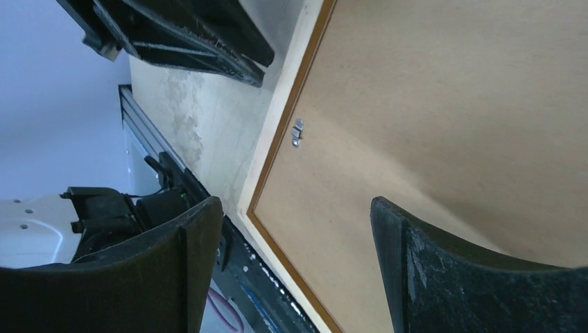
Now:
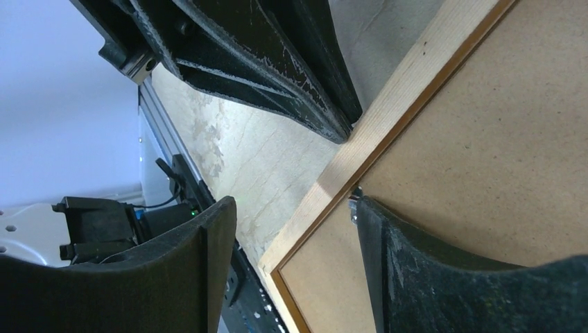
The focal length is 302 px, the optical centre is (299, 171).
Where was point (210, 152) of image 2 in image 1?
[190, 141]
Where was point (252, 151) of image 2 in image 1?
[223, 126]
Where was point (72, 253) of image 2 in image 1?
[82, 227]
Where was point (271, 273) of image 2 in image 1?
[247, 213]
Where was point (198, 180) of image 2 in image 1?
[183, 169]
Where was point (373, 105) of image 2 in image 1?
[289, 57]
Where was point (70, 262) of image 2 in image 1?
[81, 235]
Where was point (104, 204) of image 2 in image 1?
[104, 191]
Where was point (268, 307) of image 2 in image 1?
[253, 256]
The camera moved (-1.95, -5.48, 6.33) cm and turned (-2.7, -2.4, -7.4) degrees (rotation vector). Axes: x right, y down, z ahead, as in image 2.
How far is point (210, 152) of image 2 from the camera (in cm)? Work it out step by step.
Same point in image 1: (190, 141)
Lens distortion: small
Without the rotation = (190, 141) rotated by (2.7, 2.4, 7.4) degrees = (209, 114)
Shift in y = 114 - 152 = -38 px
Pixels from centre = 114 - 171 = -57 px
Depth = (focal length * move down - pixels from centre * move ahead) / shift = (302 * (-5.48) - (-57) * 6.33) / (-38) = (-1654.96 - (-360.81)) / (-38) = -1294.15 / (-38) = 34.1 cm
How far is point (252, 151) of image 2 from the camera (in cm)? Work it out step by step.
Same point in image 1: (223, 126)
Lens distortion: small
Without the rotation = (223, 126) rotated by (2.7, 2.4, 7.4) degrees = (243, 103)
Shift in y = 103 - 151 = -48 px
Pixels from centre = 103 - 171 = -68 px
Depth = (focal length * move down - pixels from centre * move ahead) / shift = (302 * (-5.48) - (-68) * 6.33) / (-48) = (-1654.96 - (-430.44)) / (-48) = -1224.52 / (-48) = 25.5 cm
